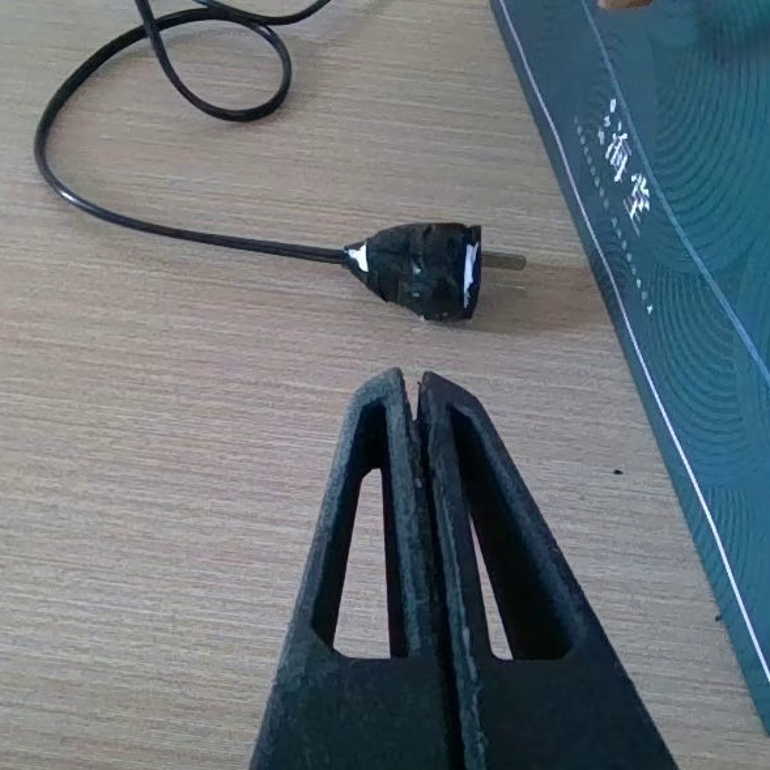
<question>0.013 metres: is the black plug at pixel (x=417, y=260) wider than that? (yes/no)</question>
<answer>yes</answer>
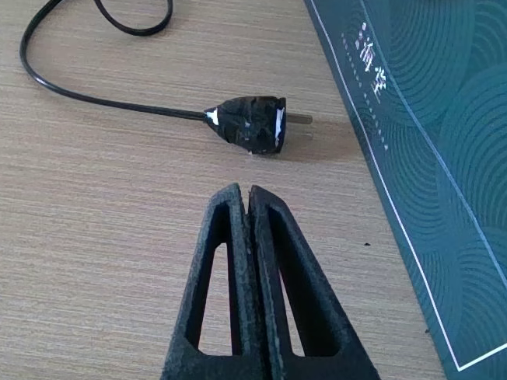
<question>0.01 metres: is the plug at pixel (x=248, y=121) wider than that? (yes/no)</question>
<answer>yes</answer>
